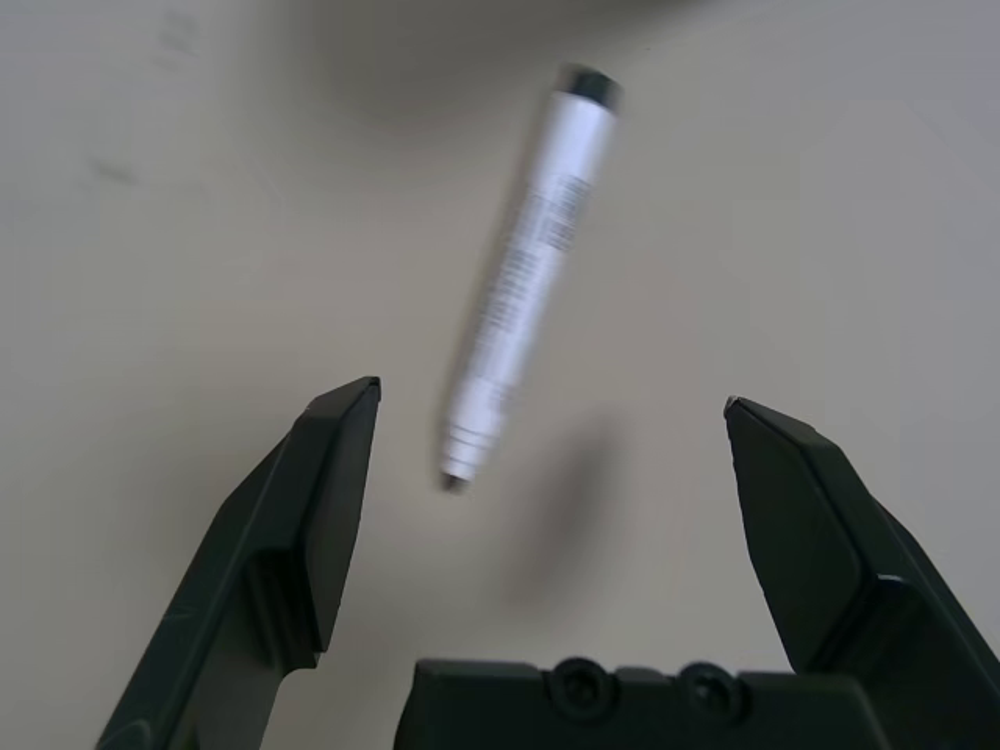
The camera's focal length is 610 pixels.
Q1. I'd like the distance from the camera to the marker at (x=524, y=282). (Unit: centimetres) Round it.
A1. Maybe 16 centimetres.

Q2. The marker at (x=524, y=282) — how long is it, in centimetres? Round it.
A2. Around 12 centimetres long.

